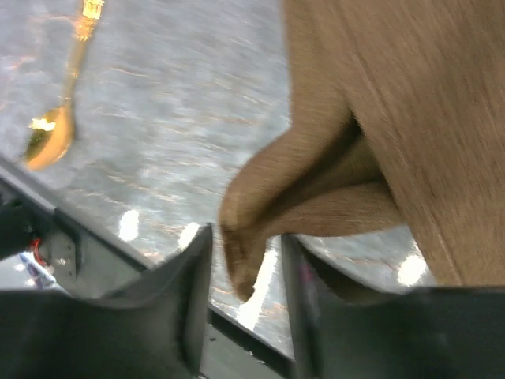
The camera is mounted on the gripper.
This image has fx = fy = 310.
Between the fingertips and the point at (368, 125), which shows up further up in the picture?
the point at (368, 125)
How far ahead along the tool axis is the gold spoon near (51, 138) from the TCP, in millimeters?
roughly 134 mm
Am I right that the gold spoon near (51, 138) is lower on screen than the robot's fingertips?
no
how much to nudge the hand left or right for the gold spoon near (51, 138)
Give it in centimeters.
18 cm left
